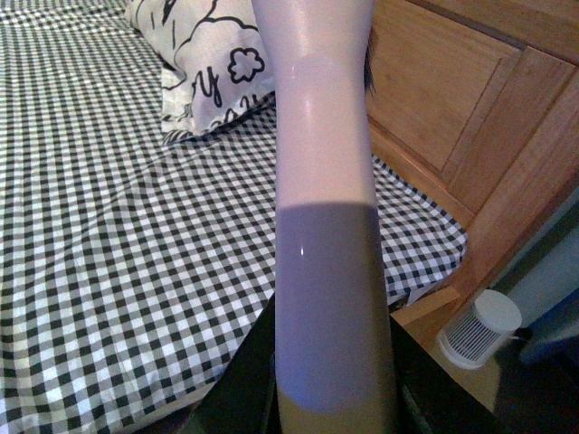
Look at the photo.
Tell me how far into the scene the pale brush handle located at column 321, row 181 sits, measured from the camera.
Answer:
79 millimetres
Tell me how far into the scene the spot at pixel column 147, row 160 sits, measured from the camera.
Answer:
580 millimetres
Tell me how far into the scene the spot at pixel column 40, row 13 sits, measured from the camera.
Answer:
982 millimetres
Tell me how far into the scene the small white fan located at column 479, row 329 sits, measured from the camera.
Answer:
790 millimetres
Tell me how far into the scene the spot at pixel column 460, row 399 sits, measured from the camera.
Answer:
63 millimetres
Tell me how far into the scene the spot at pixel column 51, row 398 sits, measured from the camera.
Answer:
323 millimetres
